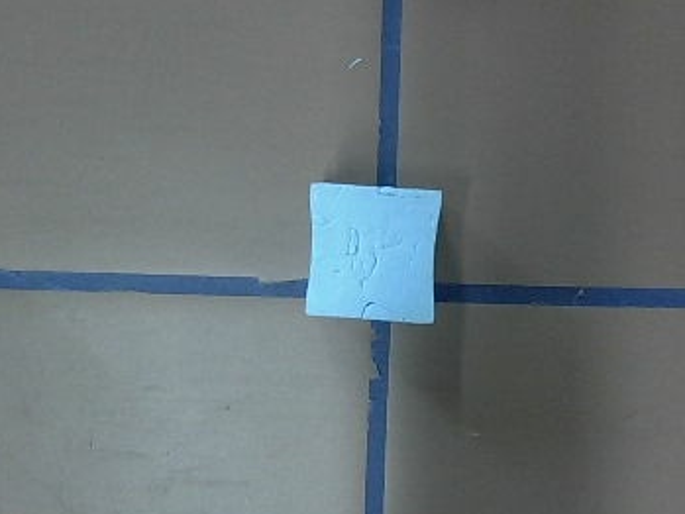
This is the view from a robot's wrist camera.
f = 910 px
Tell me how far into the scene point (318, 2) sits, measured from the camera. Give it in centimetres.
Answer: 46.0
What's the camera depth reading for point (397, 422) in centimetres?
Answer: 47.2
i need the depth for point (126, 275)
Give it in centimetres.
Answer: 47.2
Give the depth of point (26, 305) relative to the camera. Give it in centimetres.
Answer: 47.5
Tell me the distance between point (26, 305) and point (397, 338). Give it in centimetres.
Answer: 19.4
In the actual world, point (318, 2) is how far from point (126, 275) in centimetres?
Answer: 16.9
